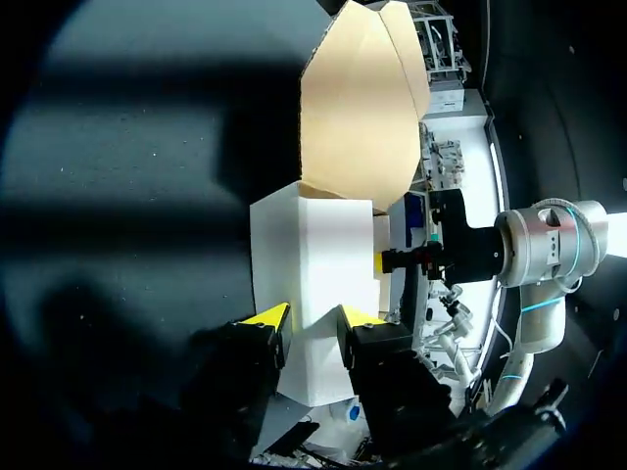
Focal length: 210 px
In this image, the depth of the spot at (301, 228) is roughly 10cm.
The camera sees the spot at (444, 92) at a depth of 267cm.
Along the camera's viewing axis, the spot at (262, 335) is 7cm out.
